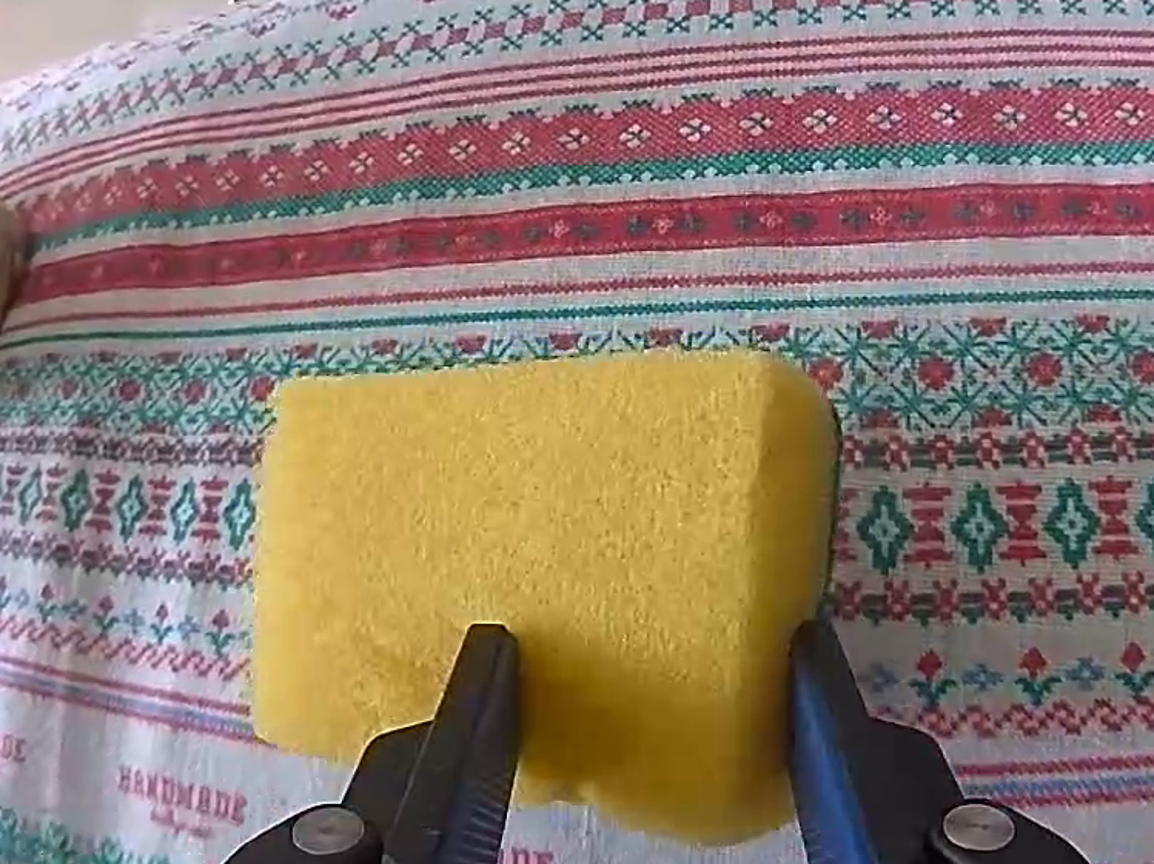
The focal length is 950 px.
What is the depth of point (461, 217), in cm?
22.0
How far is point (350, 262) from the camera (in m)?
0.223
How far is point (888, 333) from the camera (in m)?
0.184
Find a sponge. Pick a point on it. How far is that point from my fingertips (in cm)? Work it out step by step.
Where the fingertips would meet: pixel (661, 672), depth ~ 12.9 cm
Sponge: pixel (643, 512), depth ~ 11.4 cm
Ahead = object depth - fingertip depth = 11.4 - 12.9 = -1.5 cm
Right of the fingertips ~ -0.2 cm
Down from the fingertips ~ -2.4 cm
Total distance = sqrt(ahead**2 + right**2 + down**2) = sqrt((-1.5)**2 + (-0.2)**2 + (-2.4)**2) = 2.8 cm
